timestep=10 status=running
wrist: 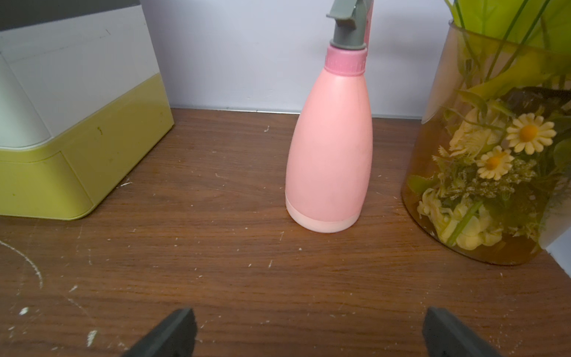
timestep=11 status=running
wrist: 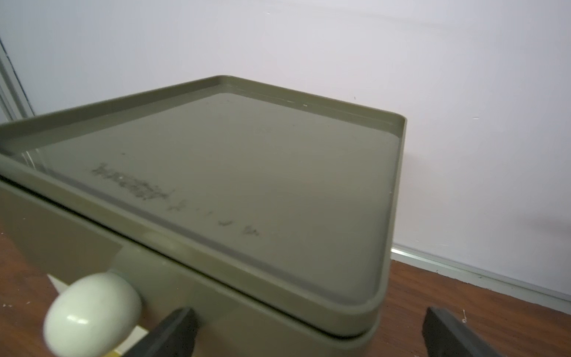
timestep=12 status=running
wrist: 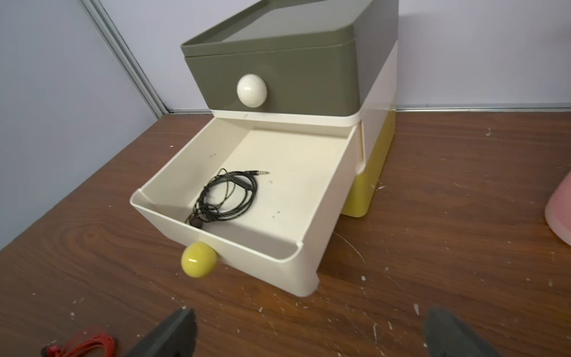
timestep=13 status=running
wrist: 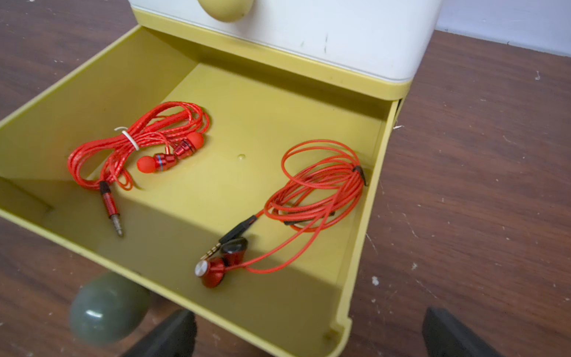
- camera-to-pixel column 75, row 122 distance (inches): 6.7
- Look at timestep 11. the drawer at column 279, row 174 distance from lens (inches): 5.4
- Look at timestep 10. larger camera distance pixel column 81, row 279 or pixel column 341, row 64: pixel column 81, row 279
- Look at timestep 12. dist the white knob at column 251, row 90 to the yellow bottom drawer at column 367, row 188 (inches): 7.1
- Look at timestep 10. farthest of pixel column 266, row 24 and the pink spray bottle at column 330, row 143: pixel column 266, row 24
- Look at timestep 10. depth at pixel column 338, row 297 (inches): 7.8
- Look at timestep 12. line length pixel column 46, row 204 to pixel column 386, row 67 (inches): 29.8
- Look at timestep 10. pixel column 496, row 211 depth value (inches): 7.5
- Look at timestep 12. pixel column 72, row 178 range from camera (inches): 25.1
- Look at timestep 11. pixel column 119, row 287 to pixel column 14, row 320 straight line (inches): 12.7
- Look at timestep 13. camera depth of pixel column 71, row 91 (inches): 6.4
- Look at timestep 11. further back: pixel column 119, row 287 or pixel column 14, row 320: pixel column 14, row 320
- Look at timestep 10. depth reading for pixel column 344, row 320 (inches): 7.2
